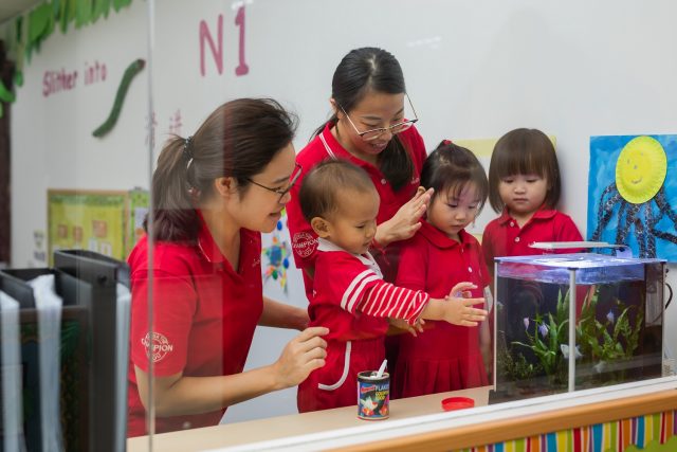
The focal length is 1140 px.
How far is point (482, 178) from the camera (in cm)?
258.7
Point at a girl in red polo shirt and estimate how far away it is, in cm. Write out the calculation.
Pixel: (214, 270)
Endpoints: (188, 426), (239, 102)
Apparent span = sqrt((239 - 188)**2 + (426 - 102)**2) = 328 px
Physical span ~ 61.0 cm
Distance = focal length * physical span / apparent span = 1140 * 61.0 / 328 = 212.0 cm
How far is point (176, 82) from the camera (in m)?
2.09
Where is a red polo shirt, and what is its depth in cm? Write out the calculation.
Pixel: (191, 317)
Endpoints: (145, 433), (240, 230)
Apparent span = sqrt((240 - 145)**2 + (433 - 230)**2) = 224 px
Physical span ~ 41.5 cm
Distance = focal length * physical span / apparent span = 1140 * 41.5 / 224 = 211.2 cm
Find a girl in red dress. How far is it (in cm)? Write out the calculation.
Pixel: (442, 273)
Endpoints: (438, 392), (453, 144)
Apparent span = sqrt((453 - 438)**2 + (392 - 144)**2) = 248 px
Physical span ~ 53.9 cm
Distance = focal length * physical span / apparent span = 1140 * 53.9 / 248 = 247.8 cm
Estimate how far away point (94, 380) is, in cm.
189.3
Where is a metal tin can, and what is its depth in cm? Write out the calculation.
Pixel: (373, 396)
Endpoints: (372, 371), (374, 419)
Apparent span = sqrt((374 - 372)**2 + (419 - 371)**2) = 48 px
Physical span ~ 9.6 cm
Distance = focal length * physical span / apparent span = 1140 * 9.6 / 48 = 228.0 cm
